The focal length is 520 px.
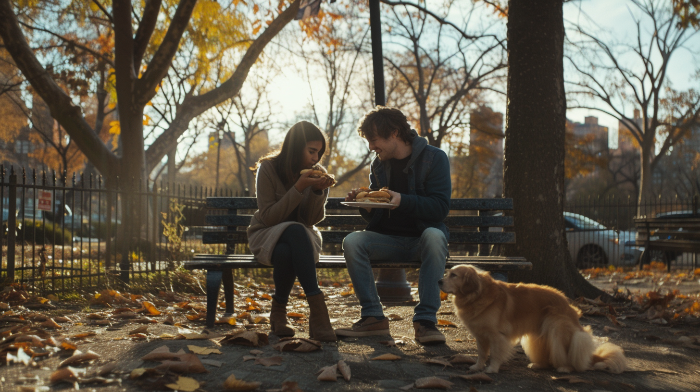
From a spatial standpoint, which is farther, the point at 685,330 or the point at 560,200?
the point at 560,200

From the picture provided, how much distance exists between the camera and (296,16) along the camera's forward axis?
979 centimetres

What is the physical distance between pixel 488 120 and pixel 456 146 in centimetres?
184

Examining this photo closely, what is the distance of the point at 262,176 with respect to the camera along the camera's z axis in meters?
3.78

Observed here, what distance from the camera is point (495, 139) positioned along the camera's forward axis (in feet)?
81.1

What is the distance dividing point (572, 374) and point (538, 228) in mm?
2531

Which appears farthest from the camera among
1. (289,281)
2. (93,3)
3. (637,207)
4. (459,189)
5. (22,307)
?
(459,189)

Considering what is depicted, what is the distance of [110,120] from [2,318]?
33.5 m

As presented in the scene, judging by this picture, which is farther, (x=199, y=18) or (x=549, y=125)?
(x=199, y=18)

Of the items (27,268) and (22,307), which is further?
(27,268)

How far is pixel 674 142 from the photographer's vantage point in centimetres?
2384

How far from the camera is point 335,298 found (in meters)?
5.99

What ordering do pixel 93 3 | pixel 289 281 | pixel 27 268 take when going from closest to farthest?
1. pixel 289 281
2. pixel 27 268
3. pixel 93 3

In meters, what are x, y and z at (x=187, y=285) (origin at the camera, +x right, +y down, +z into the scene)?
(-1.94, 1.07, 6.21)

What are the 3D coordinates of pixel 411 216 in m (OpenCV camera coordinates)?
(0.46, 0.16, 3.87)

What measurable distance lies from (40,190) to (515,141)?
653cm

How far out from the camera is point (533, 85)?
5367 mm

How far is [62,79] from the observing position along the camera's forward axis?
14.0 metres

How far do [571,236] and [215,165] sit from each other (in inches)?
1592

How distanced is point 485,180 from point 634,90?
109ft

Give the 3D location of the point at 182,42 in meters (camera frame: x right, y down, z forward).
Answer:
(-5.69, -5.22, 17.69)

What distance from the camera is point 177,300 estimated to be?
555cm

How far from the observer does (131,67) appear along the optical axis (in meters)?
9.54
